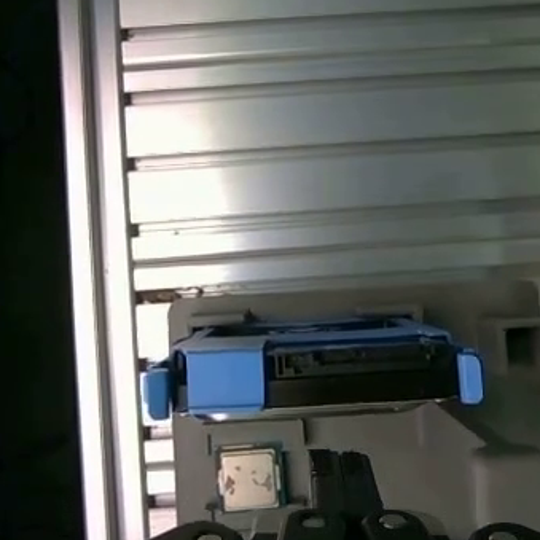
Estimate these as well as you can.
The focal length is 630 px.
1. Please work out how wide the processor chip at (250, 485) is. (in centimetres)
About 3.4 centimeters
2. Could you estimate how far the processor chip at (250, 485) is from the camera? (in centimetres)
About 34.7 centimeters
